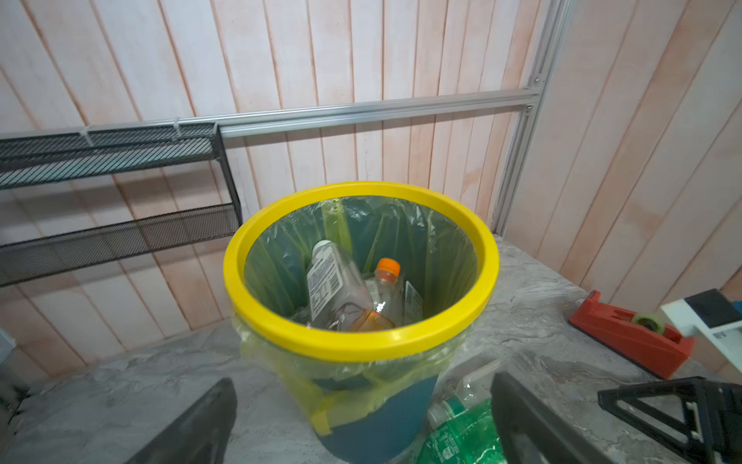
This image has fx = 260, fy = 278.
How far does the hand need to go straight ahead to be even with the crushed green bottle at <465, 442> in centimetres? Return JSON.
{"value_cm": 12.4}
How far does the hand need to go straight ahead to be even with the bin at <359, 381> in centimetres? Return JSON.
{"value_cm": 6.5}
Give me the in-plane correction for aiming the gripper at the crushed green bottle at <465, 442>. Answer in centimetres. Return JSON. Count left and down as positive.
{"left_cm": -13.1, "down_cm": 27.6}
